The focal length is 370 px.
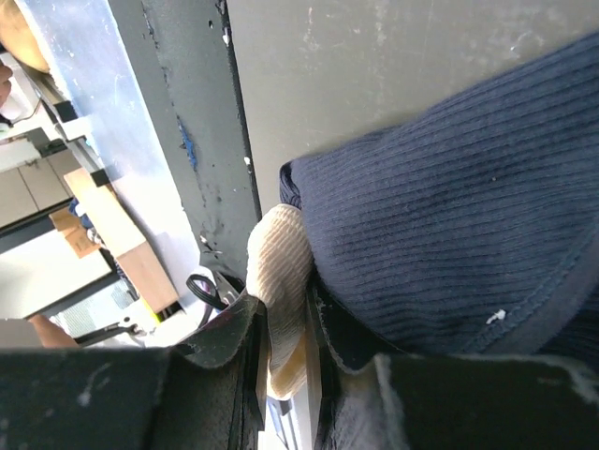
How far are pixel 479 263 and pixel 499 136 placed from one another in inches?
1.05

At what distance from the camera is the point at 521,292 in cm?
7.3

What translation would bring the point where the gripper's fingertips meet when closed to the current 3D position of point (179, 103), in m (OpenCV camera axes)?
(-0.061, -0.087, 0.048)

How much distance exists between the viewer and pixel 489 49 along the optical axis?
0.219ft

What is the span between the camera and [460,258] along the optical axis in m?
0.08

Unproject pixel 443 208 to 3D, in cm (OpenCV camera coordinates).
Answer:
(3.2, -0.4, 8.1)

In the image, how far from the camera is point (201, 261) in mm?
321

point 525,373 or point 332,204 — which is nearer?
point 525,373

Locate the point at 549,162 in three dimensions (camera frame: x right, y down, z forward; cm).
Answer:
(4.5, -1.2, 6.6)

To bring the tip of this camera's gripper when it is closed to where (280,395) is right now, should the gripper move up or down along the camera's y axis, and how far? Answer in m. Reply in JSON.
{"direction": "down", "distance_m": 0.040}

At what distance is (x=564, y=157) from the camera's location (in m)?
0.06

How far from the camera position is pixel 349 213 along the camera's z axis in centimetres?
9.6

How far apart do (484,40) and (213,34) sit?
10.6 cm

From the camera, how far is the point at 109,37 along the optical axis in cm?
23.4

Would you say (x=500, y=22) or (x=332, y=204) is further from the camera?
(x=332, y=204)

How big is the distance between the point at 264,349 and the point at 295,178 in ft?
0.20

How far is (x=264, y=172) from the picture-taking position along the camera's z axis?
6.56 inches

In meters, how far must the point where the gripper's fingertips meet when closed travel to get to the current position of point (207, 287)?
0.18

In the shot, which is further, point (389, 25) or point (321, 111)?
point (321, 111)

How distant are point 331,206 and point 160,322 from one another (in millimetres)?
708

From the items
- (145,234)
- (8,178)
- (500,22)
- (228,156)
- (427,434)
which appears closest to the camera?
(427,434)

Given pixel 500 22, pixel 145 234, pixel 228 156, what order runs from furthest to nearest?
pixel 145 234, pixel 228 156, pixel 500 22

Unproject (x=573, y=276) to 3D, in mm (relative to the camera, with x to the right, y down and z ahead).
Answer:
(50, 9, 66)

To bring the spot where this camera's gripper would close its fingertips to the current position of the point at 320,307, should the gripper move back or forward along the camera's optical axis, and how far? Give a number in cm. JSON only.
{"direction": "back", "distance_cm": 4.7}

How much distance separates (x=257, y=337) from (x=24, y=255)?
4.15m

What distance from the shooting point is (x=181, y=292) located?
610mm
